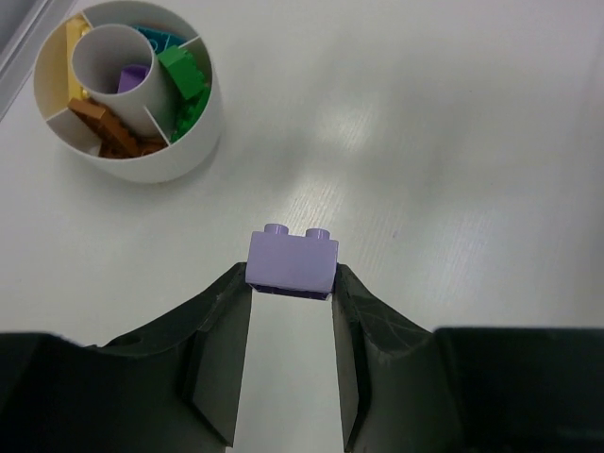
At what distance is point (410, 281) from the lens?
0.39m

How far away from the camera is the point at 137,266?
37.2 centimetres

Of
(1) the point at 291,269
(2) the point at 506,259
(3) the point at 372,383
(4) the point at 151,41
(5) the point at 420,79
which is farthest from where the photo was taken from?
(5) the point at 420,79

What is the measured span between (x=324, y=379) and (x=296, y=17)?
0.41 metres

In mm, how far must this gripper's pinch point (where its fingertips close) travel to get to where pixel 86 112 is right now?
240

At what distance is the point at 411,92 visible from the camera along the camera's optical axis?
1.396 feet

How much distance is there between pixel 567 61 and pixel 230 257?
470 mm

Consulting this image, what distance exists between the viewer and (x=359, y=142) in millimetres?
411

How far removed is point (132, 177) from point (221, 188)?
0.291ft

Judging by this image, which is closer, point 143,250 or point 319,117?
point 143,250

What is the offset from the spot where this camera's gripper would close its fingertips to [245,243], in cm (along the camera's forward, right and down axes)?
(23.4, -5.5, -0.3)

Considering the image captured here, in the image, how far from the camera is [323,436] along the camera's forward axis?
0.36m

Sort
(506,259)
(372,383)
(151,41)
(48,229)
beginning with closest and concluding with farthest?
(372,383), (151,41), (48,229), (506,259)

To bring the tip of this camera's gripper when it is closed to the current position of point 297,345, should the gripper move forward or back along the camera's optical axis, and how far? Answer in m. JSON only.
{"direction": "forward", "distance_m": 0.222}

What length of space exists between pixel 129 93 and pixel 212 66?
0.07 m

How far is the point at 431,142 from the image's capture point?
0.42 m

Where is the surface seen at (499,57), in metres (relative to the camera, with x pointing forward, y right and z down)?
(0.443, 0.237, -0.212)

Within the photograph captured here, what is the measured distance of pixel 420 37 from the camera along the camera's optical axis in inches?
17.26

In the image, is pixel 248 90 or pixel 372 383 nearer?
pixel 372 383

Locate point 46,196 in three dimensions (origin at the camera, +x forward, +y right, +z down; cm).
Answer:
(37.6, -26.6, -3.6)

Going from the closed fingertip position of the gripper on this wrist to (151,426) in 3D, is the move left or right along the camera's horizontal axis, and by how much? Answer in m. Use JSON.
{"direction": "left", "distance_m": 0.020}

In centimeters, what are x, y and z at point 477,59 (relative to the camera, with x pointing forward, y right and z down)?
(44.0, 20.8, -20.7)

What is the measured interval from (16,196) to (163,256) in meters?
0.16

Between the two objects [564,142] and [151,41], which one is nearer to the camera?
[151,41]

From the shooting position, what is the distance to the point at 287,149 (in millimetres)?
403

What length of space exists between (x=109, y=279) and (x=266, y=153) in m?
0.21

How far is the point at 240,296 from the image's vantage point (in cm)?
12.3
